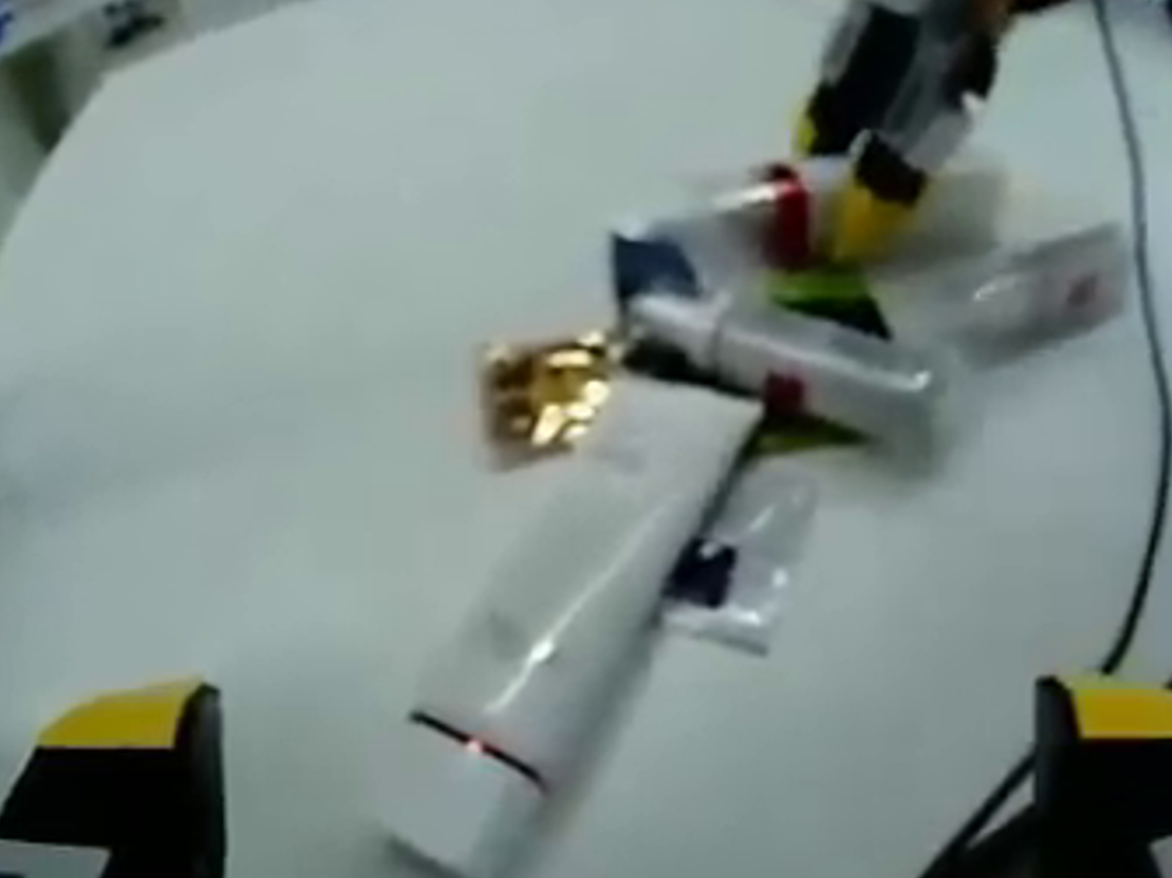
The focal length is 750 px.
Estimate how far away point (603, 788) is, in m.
0.189
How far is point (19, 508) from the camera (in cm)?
28.0
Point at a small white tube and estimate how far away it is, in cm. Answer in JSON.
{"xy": [512, 701], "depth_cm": 18.3}
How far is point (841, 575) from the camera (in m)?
0.232
